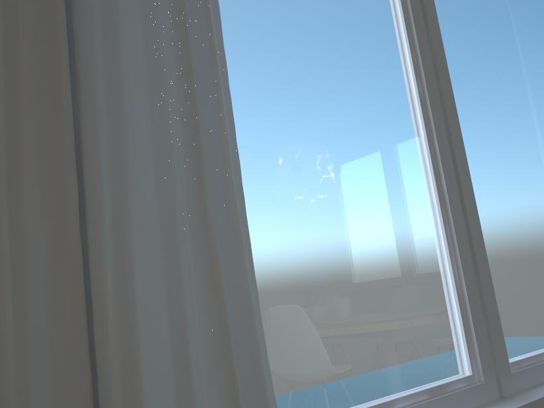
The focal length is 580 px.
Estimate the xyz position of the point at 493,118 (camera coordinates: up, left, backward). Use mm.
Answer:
(344, -894, -2309)

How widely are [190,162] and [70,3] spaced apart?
16.6 inches

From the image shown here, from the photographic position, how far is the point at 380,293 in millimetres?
1739

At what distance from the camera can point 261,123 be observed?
63.1 inches

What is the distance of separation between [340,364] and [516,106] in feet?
4.83

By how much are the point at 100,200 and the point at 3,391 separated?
341 millimetres

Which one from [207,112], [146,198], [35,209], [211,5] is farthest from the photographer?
[211,5]

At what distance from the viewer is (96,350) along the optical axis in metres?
1.04

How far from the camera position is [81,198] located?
1.14 meters

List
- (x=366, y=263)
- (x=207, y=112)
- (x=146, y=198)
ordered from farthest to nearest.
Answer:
(x=366, y=263)
(x=207, y=112)
(x=146, y=198)

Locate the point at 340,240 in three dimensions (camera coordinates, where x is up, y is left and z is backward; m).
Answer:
(-0.10, -0.20, -1.69)

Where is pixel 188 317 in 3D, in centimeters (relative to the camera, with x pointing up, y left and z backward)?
(-21, 16, -113)

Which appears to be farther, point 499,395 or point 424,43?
point 424,43

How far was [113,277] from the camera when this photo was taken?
106 cm

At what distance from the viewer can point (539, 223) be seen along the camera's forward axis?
2.34 meters

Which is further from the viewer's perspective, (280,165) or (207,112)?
(280,165)

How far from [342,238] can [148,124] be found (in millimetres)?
729

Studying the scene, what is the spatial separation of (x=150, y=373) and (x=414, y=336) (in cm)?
98

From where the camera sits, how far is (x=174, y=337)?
112 centimetres

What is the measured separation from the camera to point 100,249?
1.06 metres

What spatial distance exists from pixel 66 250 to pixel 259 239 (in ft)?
1.88

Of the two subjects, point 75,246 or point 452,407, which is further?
point 452,407

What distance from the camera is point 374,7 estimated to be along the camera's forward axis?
6.59ft
